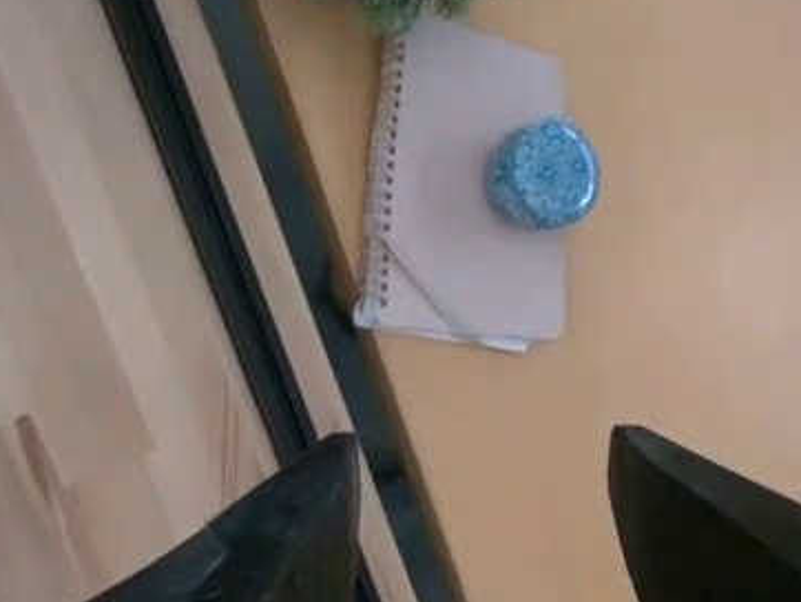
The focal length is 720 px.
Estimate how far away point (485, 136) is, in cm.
42.6
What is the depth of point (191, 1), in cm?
35.1
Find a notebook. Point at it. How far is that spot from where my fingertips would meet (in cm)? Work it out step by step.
Where the fingertips would meet: pixel (486, 470), depth ≈ 10.9 cm
Notebook: pixel (470, 184), depth ≈ 42.2 cm
Forward = object depth - fingertip depth = 42.2 - 10.9 = 31.3 cm
Right of the fingertips ≈ 2.1 cm
Down from the fingertips ≈ -11.5 cm
Distance = √(forward² + right² + down²) = √(31.3² + 2.1² + (-11.5)²) = 33.4 cm
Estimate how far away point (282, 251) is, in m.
0.369
